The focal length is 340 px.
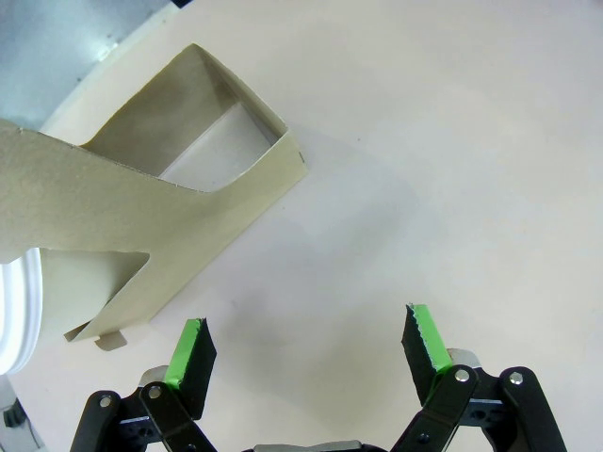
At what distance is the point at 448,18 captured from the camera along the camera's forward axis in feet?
0.78

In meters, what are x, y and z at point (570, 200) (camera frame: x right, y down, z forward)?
(0.217, -0.025, 0.214)

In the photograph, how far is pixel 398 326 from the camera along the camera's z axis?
0.752 feet

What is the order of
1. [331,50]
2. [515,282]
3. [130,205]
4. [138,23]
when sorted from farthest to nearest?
[138,23], [331,50], [515,282], [130,205]

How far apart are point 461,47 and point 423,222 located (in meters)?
0.15

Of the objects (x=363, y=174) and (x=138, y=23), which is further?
(x=138, y=23)

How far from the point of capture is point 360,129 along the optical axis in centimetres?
24.3

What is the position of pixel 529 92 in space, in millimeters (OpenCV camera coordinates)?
(192, -116, 224)

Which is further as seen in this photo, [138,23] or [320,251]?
[138,23]

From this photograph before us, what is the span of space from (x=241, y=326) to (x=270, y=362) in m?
0.04

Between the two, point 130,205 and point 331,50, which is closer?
point 130,205

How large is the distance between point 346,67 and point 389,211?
120 mm

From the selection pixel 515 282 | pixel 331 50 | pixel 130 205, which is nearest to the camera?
pixel 130 205

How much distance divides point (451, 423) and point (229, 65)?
11.33 inches

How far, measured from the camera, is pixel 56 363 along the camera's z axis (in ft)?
0.89

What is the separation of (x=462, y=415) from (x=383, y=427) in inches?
7.22

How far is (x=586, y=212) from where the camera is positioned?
211 millimetres

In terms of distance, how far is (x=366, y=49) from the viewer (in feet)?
0.81

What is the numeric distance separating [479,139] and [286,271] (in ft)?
0.58

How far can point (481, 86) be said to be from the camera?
23.1 cm

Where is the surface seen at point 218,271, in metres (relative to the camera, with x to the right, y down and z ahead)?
(-0.063, 0.031, 0.251)

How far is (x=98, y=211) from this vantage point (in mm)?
116

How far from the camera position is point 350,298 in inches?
9.27
